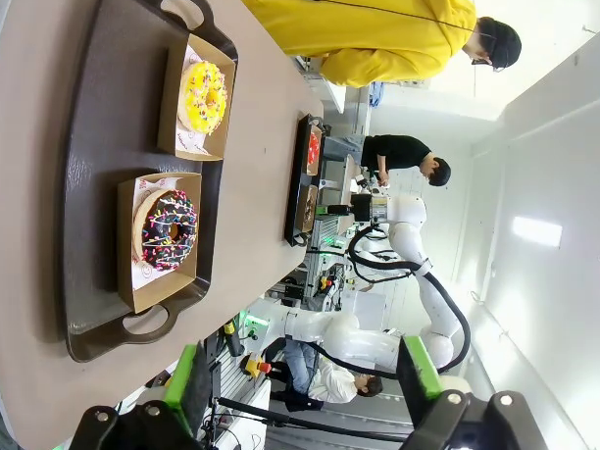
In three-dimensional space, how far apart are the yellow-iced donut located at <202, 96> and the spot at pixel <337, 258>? 2.559 metres
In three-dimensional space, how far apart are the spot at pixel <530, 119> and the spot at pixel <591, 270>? 2.175 metres
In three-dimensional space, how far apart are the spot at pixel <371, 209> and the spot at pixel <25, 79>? 0.997 metres
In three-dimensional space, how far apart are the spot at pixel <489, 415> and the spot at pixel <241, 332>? 1.126 metres
